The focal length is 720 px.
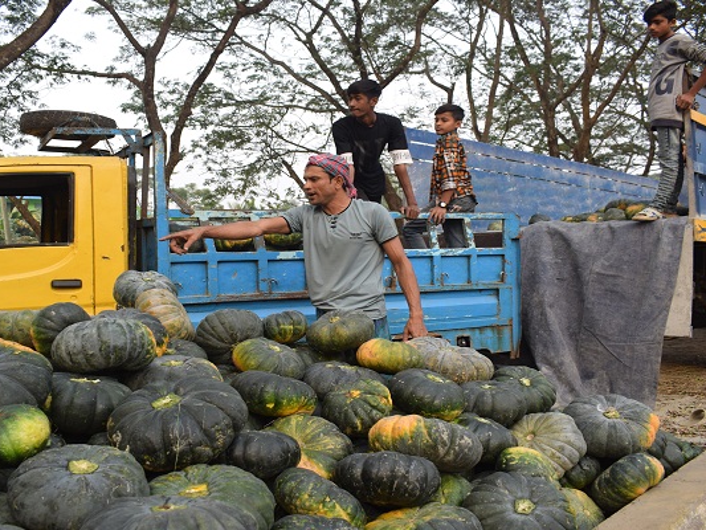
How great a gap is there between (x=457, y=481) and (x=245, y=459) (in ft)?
3.07

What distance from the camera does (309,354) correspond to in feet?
13.3

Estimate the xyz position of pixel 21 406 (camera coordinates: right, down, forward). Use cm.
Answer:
(-117, 50, 249)

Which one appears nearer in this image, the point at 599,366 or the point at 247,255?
the point at 247,255

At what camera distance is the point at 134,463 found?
234 cm

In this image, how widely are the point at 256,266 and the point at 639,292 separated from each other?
3.58 meters

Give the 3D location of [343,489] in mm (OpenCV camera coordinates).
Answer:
(-36, 856, 2764)

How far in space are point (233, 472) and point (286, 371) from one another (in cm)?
117

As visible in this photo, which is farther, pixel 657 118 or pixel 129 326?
pixel 657 118

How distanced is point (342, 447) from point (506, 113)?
22160mm

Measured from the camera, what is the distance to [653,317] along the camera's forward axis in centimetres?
674

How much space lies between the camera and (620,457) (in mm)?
3569

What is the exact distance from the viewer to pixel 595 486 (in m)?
3.45

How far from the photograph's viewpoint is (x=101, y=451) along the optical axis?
7.65ft

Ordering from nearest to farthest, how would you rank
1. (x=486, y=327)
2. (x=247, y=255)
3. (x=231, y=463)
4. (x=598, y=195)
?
(x=231, y=463) → (x=247, y=255) → (x=486, y=327) → (x=598, y=195)

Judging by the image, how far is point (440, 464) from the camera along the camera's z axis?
297 cm

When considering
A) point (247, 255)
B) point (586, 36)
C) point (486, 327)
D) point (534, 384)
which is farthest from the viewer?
point (586, 36)

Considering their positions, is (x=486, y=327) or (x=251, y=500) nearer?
(x=251, y=500)

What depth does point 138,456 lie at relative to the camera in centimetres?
248

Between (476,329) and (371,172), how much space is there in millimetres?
1745

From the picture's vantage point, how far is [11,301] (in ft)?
16.2

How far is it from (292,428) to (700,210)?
5.50 meters

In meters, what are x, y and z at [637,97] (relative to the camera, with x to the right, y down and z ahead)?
(8.95, -5.28, 23.39)
